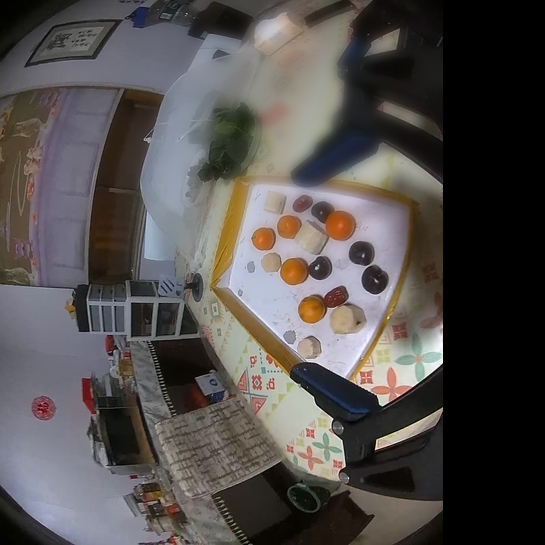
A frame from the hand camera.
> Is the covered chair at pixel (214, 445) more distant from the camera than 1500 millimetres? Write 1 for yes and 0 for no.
0
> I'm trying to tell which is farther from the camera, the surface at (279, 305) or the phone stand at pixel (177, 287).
phone stand at pixel (177, 287)
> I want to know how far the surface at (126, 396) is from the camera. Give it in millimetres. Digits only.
1062
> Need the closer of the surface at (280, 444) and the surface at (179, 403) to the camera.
surface at (280, 444)
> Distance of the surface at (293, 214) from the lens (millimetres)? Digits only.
293
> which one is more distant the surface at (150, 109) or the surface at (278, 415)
surface at (150, 109)
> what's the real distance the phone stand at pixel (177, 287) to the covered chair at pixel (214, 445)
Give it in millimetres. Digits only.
677
